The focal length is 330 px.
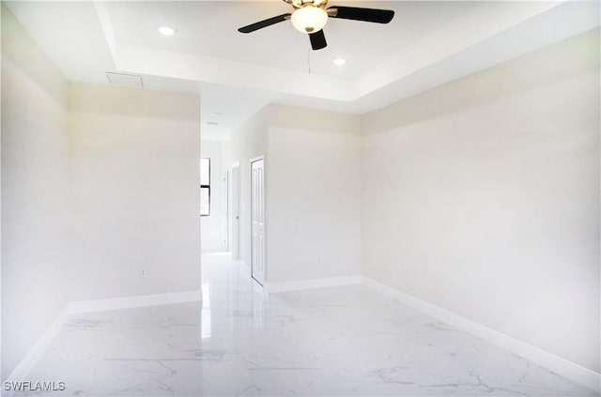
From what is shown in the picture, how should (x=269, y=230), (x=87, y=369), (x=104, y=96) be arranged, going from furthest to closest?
(x=269, y=230) > (x=104, y=96) > (x=87, y=369)

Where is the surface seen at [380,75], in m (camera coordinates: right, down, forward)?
(0.97, -1.49, 4.05)

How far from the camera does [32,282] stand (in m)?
2.81

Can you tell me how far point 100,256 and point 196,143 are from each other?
5.91ft

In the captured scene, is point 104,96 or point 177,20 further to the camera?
point 104,96

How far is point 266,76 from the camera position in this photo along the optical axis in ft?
13.6

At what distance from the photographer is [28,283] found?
2734mm

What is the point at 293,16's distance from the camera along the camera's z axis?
2.29m

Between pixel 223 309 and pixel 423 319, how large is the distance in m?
2.36

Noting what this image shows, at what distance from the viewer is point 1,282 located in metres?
2.28

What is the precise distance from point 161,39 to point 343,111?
2.72 meters

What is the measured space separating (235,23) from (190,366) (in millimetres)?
3036

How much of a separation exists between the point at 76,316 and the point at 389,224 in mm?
4017

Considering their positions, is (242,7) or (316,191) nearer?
(242,7)

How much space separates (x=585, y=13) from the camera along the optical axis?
92.7 inches

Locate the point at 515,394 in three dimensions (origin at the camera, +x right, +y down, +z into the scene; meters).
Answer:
(1.53, 1.40, 2.38)

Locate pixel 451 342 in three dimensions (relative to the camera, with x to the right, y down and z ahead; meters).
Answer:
(1.45, 1.38, 3.21)

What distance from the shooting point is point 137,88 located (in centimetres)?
407

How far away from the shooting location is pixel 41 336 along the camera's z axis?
9.59 ft

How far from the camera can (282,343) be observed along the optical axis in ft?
10.3

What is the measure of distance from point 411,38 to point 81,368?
421cm

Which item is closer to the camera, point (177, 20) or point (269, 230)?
point (177, 20)

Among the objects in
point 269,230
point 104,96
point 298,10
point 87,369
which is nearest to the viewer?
point 298,10
